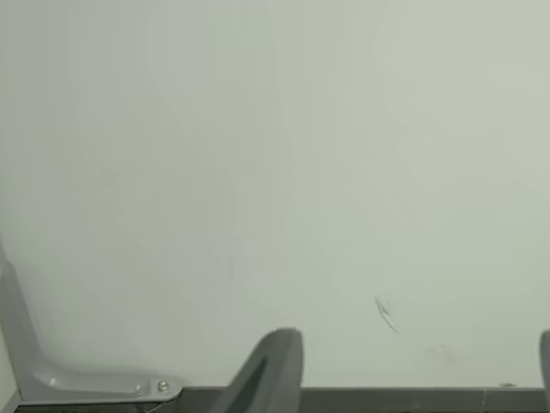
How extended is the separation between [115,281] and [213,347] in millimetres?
162

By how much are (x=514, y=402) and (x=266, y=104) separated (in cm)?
58.3

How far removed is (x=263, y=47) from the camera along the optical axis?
2.524ft

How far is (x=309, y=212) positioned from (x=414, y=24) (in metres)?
0.27

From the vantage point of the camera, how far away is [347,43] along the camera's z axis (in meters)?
0.75

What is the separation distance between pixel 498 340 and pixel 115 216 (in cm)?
56.6

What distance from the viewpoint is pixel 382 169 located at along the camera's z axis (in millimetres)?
791

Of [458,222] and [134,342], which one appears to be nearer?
[458,222]

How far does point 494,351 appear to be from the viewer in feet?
2.80

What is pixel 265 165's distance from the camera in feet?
2.67

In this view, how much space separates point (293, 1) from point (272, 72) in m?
0.08

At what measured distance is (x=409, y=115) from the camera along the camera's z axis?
2.499 ft

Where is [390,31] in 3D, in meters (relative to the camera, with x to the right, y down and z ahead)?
(0.138, -0.207, 0.736)

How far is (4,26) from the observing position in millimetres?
815

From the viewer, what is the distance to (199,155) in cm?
82.5

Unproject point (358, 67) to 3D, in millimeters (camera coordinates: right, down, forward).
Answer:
(103, -167, 755)

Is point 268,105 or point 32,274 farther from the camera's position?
point 32,274

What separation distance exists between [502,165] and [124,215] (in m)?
0.50

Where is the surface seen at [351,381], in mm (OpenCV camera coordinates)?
(113, 270, 910)

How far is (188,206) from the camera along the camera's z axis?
84.9 centimetres
